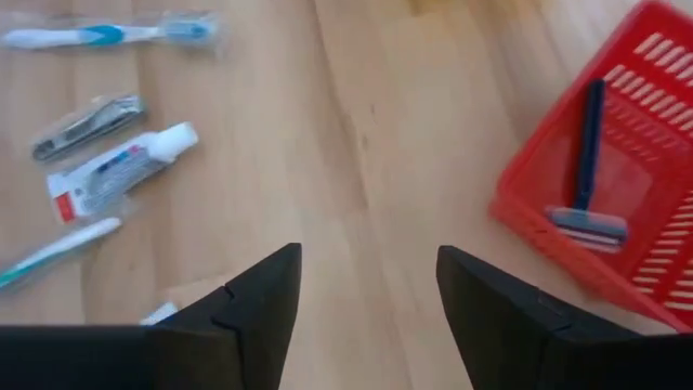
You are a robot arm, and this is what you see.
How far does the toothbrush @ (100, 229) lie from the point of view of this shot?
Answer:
0.219 metres
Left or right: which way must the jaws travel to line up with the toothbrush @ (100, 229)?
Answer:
left
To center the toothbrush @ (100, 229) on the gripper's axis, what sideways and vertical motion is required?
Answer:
0.163 metres to the left, 0.040 metres down
